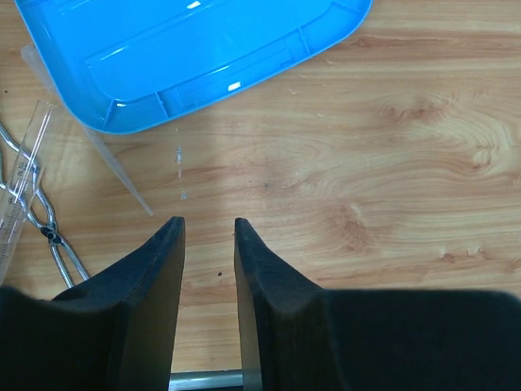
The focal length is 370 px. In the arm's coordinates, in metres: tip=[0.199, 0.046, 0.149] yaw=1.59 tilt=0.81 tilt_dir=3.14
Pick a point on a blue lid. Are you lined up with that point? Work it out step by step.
Blue lid: at (209, 31)
Spot straight below the gripper: (212, 194)
Offset right in the picture ≈ -0.002 m
Offset up in the picture ≈ 0.120 m
Picture right, in the arm's axes = (cos(yaw), sin(yaw)) = (cos(1.59), sin(1.59)) = (-0.019, 1.000)
Picture up, in the arm's axes = (-sin(yaw), cos(yaw)) = (-1.000, -0.019)
Move = offset right * picture right + offset up * picture up = -0.002 * (-0.019, 1.000) + 0.120 * (-1.000, -0.019) = (-0.120, -0.004) m
Target = tip + move = (0.199, 0.046) + (-0.120, -0.004) = (0.079, 0.042) m
Distance to move = sqrt((-0.120)^2 + (-0.004)^2) = 0.120 m
Lined up (within 0.02 m)? 0.120 >= 0.02, so no
